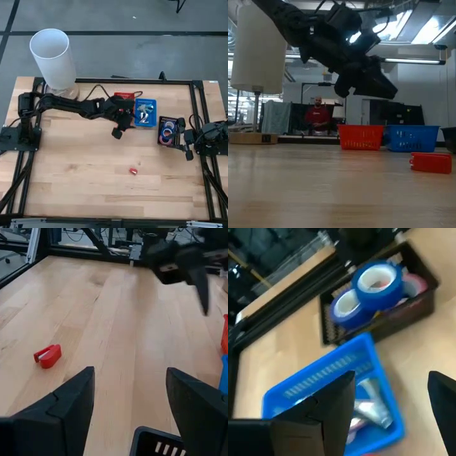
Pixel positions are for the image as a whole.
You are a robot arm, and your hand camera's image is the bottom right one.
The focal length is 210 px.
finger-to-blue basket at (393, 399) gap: 7 cm
